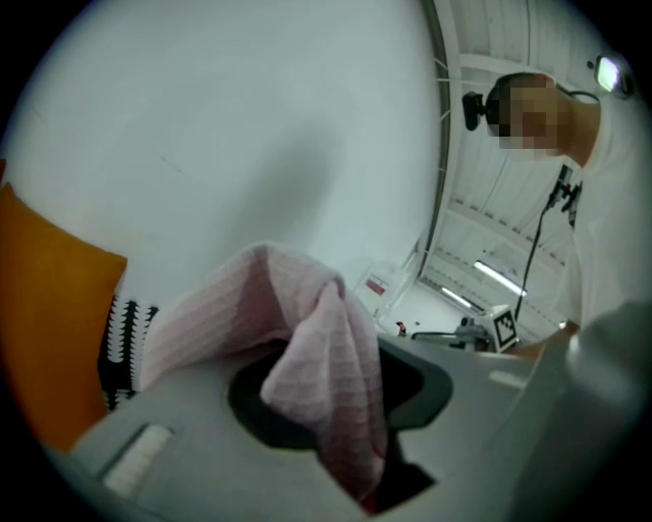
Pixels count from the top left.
[request] Is the camera more than 20 inches away from the point at (415, 199)?
[reply] yes
[request] Under 10 inches from the camera, the point at (345, 165)?
[reply] no
[request] Looking at this photo, what's the depth of the point at (257, 210)?
[reply] 16.4 inches
[request] Say which is more distant from the camera: the point at (450, 290) or the point at (306, 240).
[reply] the point at (450, 290)
[request] Which one's further back, the point at (373, 310) or the point at (365, 123)?
[reply] the point at (373, 310)
